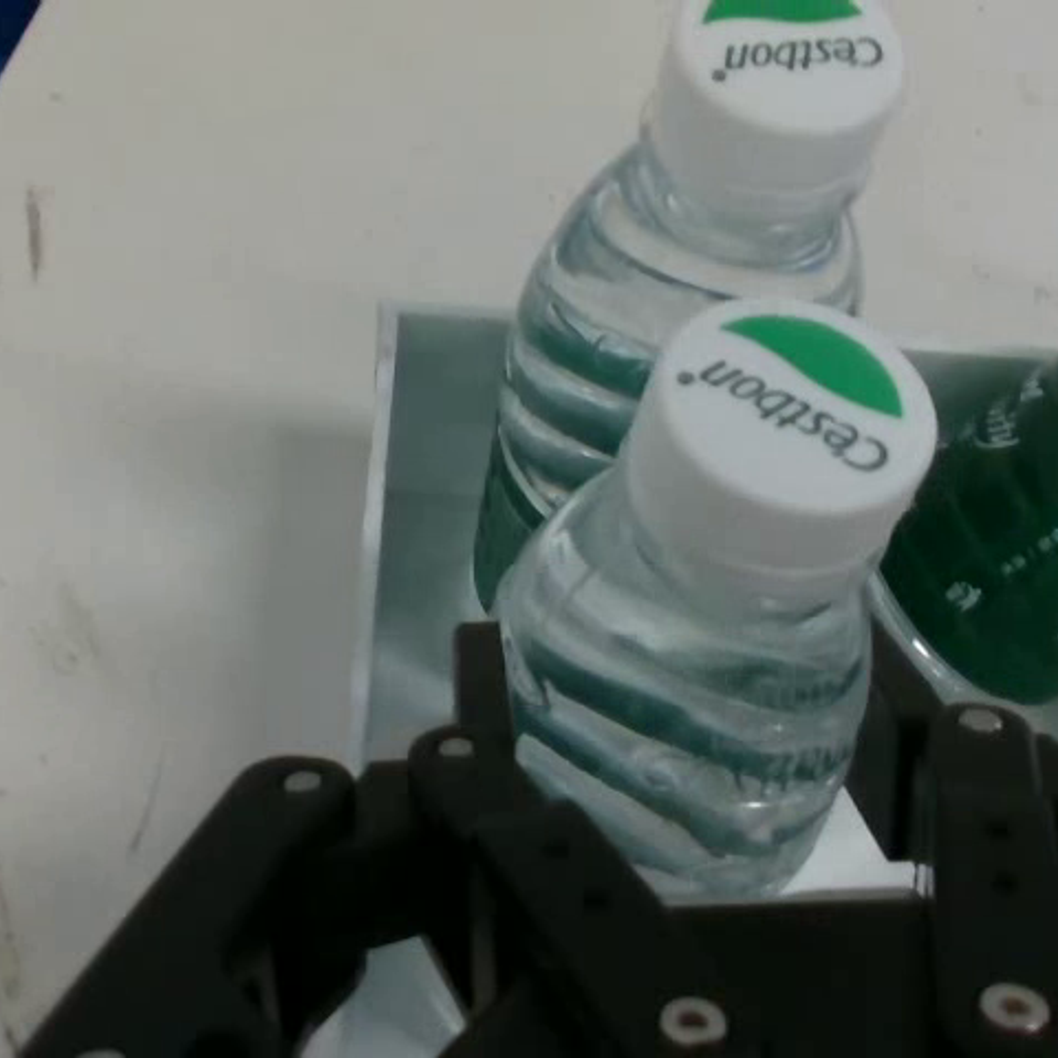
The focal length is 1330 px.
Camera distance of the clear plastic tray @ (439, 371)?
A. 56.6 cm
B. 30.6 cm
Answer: B
